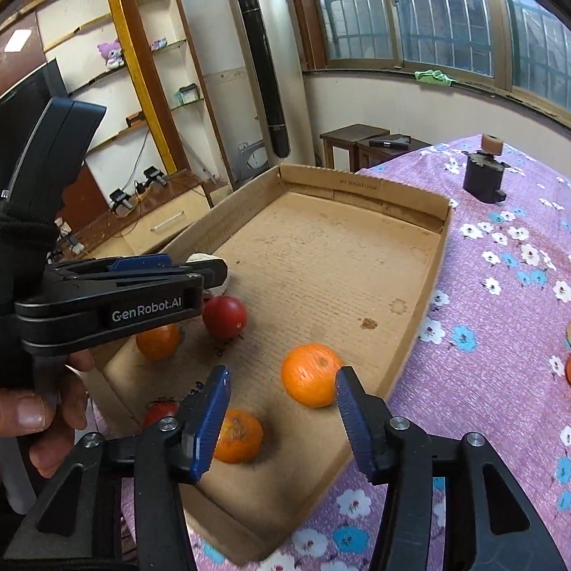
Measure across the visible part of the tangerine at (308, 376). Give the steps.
Real size ≈ 3.4 cm
Edges: (302, 404), (317, 343)
Size in the image = √((317 - 302)² + (404 - 343)²) = 63 px
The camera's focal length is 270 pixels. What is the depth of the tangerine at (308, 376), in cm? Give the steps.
Depth = focal length · real size / size in the image = 270 · 3.4 / 63 = 14.6 cm
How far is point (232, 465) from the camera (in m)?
0.136
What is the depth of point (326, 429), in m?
0.143
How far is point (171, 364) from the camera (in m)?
0.187
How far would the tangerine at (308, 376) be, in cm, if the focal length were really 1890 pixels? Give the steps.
Depth = focal length · real size / size in the image = 1890 · 3.4 / 63 = 102.0 cm
